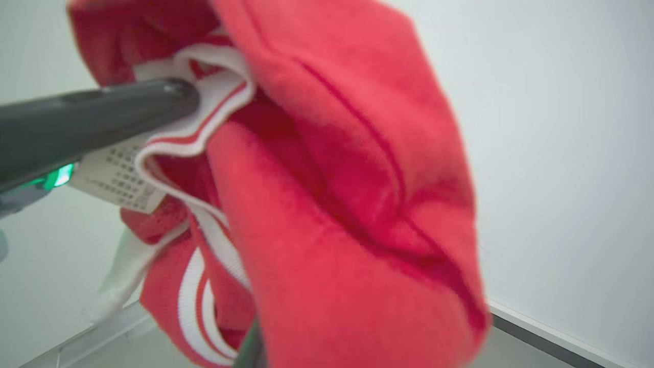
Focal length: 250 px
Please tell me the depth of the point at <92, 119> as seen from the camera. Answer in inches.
2.4in
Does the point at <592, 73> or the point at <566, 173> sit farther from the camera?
The point at <566, 173>
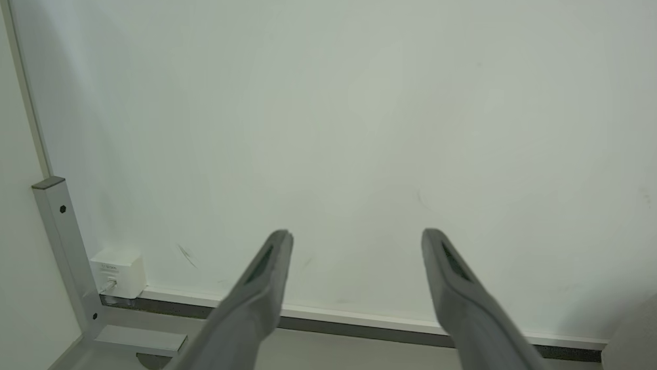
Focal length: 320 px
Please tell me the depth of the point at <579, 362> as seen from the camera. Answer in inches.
26.9in
